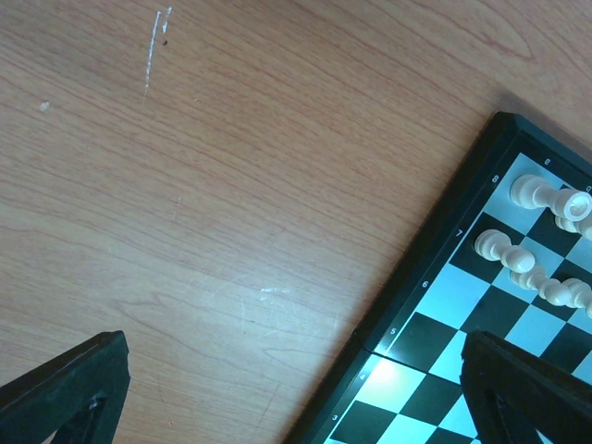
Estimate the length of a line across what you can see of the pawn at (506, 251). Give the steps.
Actual size ≈ 2.8 cm
Edges: (477, 237), (533, 265)
Size in the image = √((533 - 477)² + (265 - 237)²) = 63 px
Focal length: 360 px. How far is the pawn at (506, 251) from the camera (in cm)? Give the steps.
Distance from the camera = focal length × actual size / size in the image = 360 × 2.8 / 63 = 16.0 cm
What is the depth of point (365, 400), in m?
0.21
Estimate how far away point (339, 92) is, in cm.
16.9
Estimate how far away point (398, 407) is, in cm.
21.7
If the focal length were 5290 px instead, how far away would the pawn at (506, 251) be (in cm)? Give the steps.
Distance from the camera = focal length × actual size / size in the image = 5290 × 2.8 / 63 = 235.1 cm
